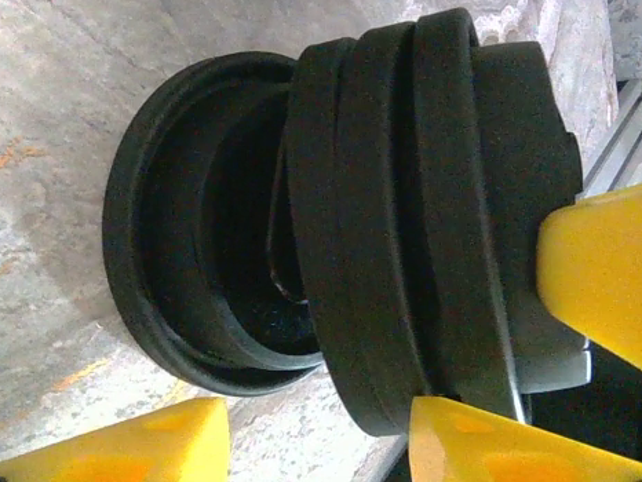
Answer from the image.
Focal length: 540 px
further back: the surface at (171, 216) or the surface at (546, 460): the surface at (171, 216)
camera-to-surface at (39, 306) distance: 10.7 centimeters
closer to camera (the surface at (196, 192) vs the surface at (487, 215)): the surface at (487, 215)
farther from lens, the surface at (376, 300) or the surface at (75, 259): the surface at (75, 259)
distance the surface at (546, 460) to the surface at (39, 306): 9.4 centimeters
